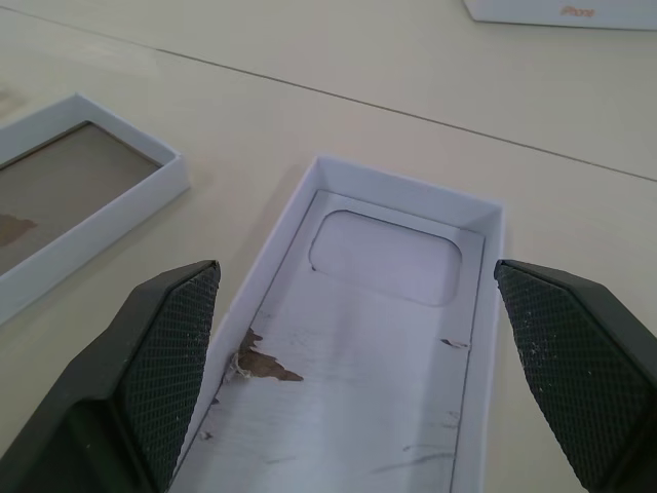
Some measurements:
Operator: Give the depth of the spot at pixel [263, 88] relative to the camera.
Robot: 0.281 m.
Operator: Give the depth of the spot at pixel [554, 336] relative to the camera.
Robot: 0.077 m.
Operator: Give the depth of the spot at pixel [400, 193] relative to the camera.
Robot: 0.206 m.
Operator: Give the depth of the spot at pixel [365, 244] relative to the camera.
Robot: 0.201 m.
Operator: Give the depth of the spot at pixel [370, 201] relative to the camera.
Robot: 0.216 m.
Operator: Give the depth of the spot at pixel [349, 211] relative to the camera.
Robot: 0.213 m.
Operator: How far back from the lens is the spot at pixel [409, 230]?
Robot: 0.207 m.
